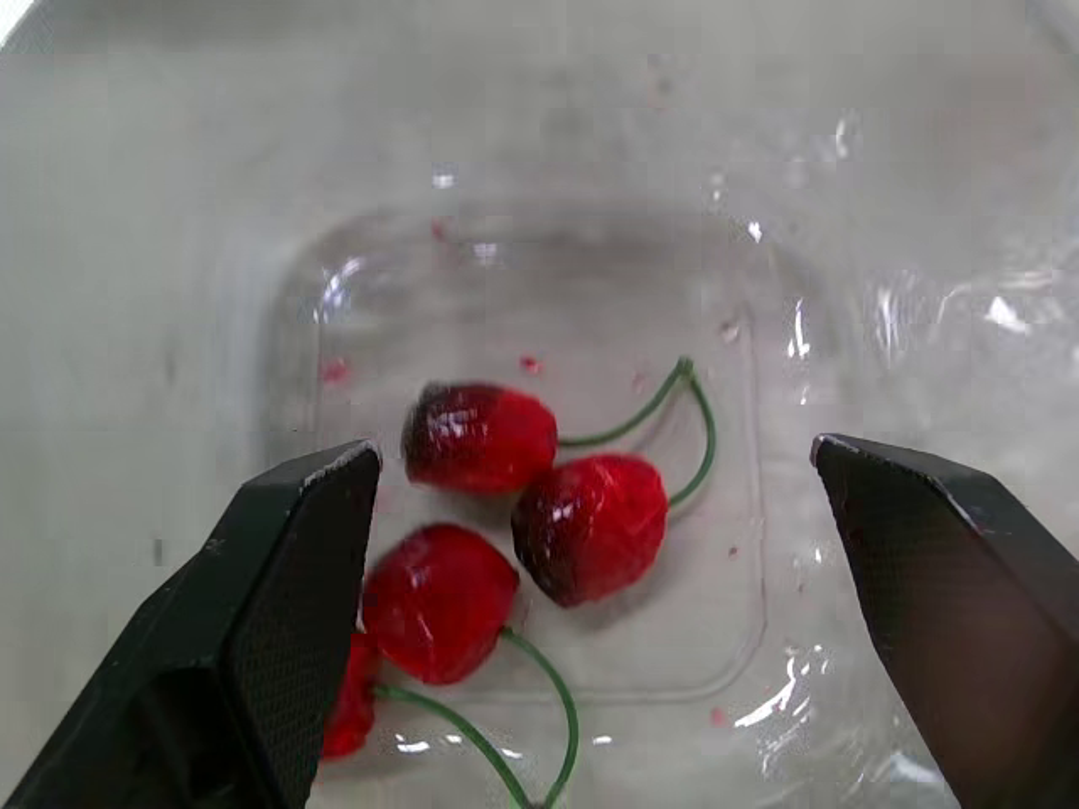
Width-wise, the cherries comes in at 33 mm.
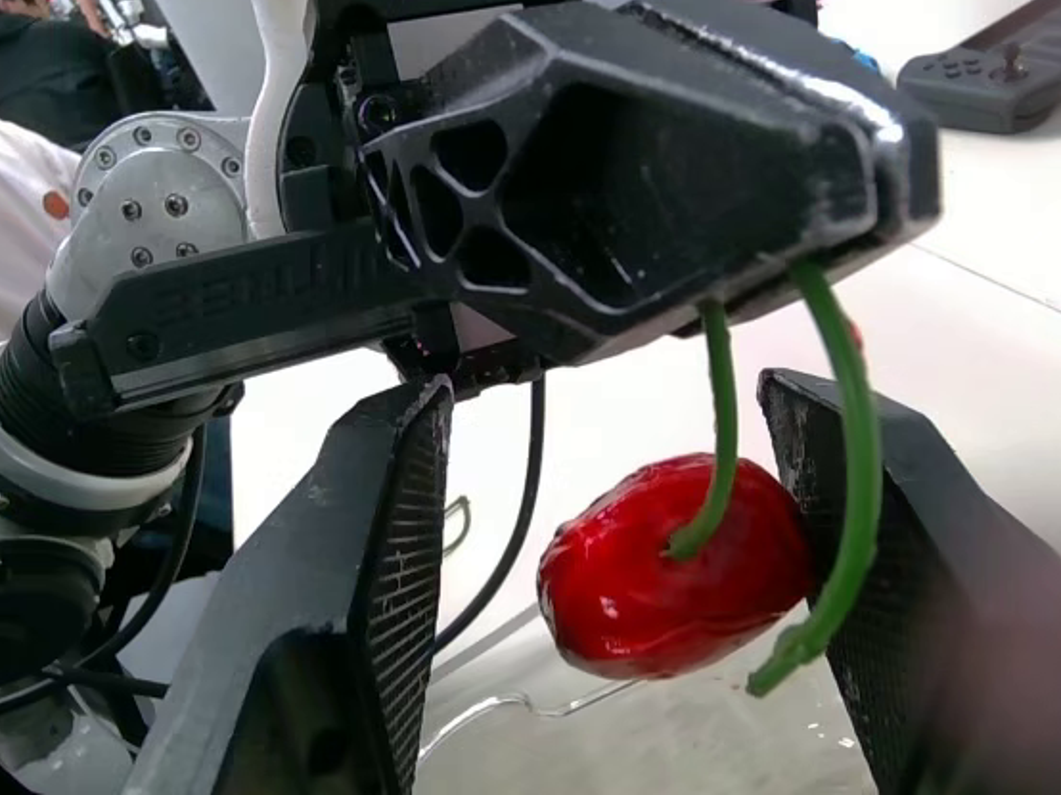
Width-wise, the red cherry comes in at 20 mm.
